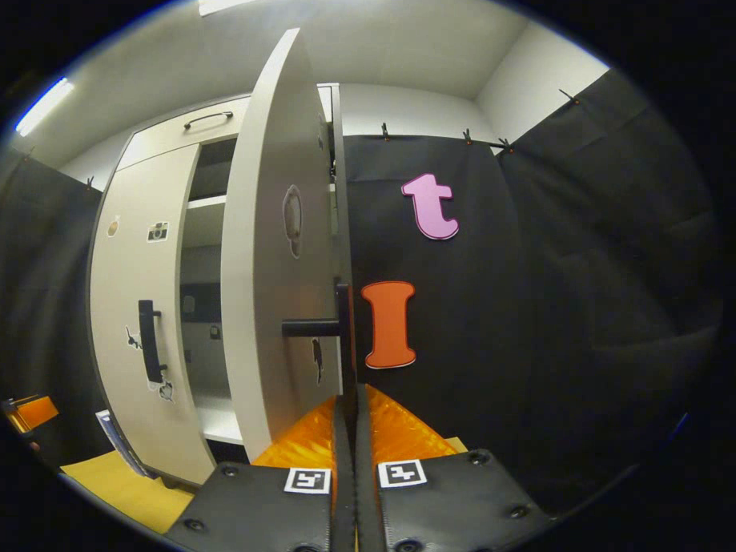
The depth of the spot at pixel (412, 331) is 0.77 metres.
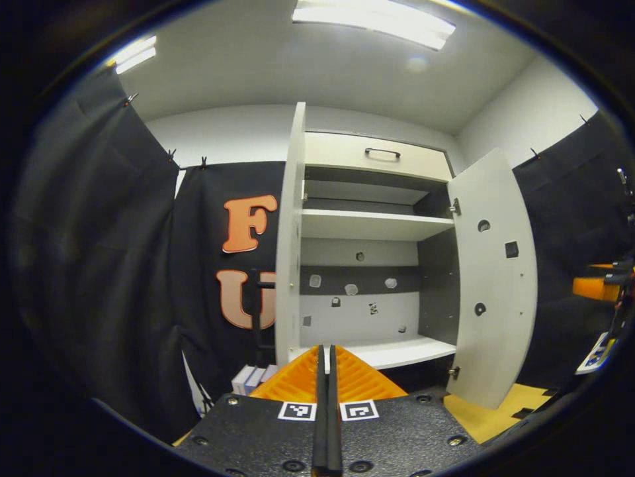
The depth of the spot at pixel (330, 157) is 0.55 metres.
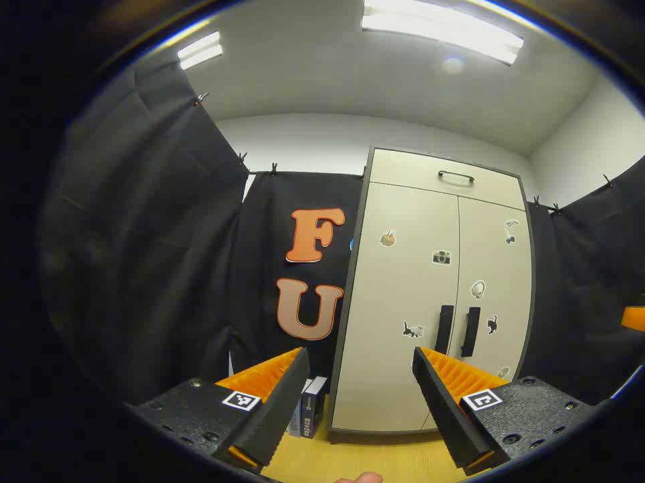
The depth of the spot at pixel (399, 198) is 0.52 metres.
